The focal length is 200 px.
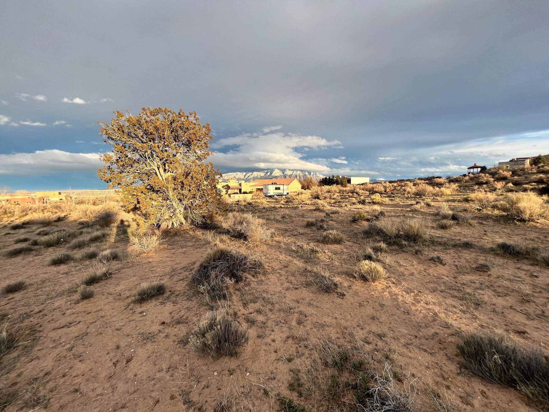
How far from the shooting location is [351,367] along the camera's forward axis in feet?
8.44

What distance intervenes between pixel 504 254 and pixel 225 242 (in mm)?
8596

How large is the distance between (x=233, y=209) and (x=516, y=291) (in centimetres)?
1763

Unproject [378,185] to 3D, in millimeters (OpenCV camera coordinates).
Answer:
(16569, -3322, 31562)

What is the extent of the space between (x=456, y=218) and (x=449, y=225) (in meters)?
1.54

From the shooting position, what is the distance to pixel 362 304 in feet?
13.0

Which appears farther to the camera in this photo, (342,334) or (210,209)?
(210,209)

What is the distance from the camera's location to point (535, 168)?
22938mm

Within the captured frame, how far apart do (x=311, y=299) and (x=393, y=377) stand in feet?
6.27

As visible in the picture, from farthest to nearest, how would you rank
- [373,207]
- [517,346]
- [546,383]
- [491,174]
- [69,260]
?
[491,174] > [373,207] > [69,260] > [517,346] > [546,383]

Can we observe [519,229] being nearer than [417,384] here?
No

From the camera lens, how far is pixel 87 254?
753cm

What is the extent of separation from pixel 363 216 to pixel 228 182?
68215mm

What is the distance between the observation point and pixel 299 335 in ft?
10.7

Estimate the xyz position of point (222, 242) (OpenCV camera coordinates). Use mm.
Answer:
(-1996, 1427, 7656)

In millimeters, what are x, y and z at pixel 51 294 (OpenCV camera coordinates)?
(-5517, 2187, 4898)

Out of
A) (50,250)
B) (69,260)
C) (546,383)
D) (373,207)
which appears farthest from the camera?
(373,207)

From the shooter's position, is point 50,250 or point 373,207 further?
point 373,207

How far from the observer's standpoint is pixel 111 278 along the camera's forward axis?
5602mm

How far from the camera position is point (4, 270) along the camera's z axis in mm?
6695

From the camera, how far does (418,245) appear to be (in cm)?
673

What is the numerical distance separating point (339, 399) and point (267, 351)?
113 centimetres

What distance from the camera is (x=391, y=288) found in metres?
4.42
